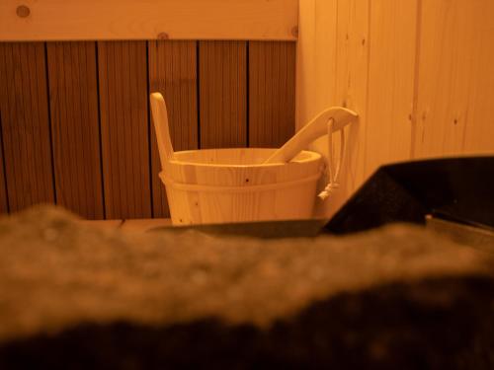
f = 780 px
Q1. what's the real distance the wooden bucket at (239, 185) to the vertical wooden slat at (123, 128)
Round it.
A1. The distance is about 17 in.

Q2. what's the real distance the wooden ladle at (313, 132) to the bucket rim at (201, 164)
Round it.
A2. The distance is about 8 in.

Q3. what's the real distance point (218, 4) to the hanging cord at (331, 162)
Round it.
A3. The distance is about 17 in.

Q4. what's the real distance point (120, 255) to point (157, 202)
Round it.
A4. The distance is about 38 in.

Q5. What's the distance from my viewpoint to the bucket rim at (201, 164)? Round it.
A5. 49 in from the camera.

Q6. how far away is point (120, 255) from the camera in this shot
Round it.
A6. Estimated at 25 in.

